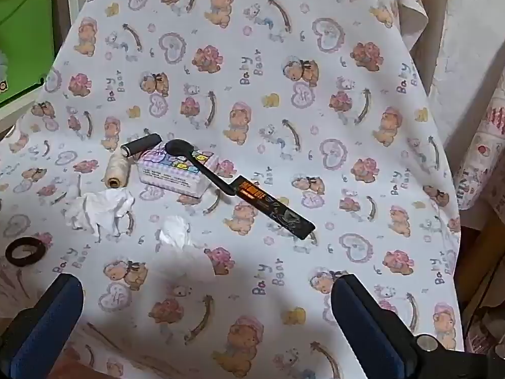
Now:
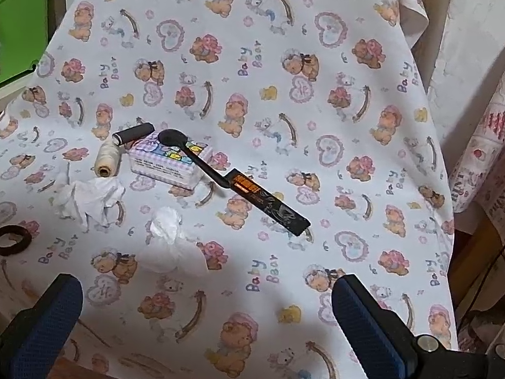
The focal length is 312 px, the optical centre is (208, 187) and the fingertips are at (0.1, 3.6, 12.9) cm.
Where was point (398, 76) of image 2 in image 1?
[397, 77]
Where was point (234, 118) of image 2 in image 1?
[238, 126]
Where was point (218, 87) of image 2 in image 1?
[221, 96]
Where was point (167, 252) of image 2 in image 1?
[176, 259]
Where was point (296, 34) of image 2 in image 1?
[294, 41]
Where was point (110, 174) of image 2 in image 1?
[120, 185]
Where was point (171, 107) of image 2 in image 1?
[177, 117]
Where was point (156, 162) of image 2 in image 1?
[164, 172]
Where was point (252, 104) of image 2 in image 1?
[255, 112]
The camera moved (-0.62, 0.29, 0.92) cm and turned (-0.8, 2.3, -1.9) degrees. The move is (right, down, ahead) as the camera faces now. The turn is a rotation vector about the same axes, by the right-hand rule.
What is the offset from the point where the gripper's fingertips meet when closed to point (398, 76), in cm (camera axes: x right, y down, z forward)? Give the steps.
Match in image 1: (397, 77)
Lens distortion: too large to triangulate
Depth by eye ≈ 24.3 cm
Right of the camera ≈ 18.2 cm
Down from the camera ≈ -10.7 cm
From the fingertips = (right, down, depth) − fingertips = (18.2, -10.7, 24.3) − (0.1, 3.6, 12.9) = (18.1, -14.3, 11.4) cm
Between the fingers? no
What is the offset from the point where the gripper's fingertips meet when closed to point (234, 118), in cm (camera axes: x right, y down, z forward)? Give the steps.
Match in image 1: (238, 126)
Lens distortion: small
With the camera's turn undone = (238, 126) rotated by (0.8, -2.3, 1.9) degrees = (228, 122)
Parallax in x = 228 − 234 = -6 px, too small to triangulate
Depth by eye ≈ 33.1 cm
Right of the camera ≈ 2.9 cm
Down from the camera ≈ -7.5 cm
From the fingertips = (right, down, depth) − fingertips = (2.9, -7.5, 33.1) − (0.1, 3.6, 12.9) = (2.8, -11.1, 20.2) cm
Between the fingers? no
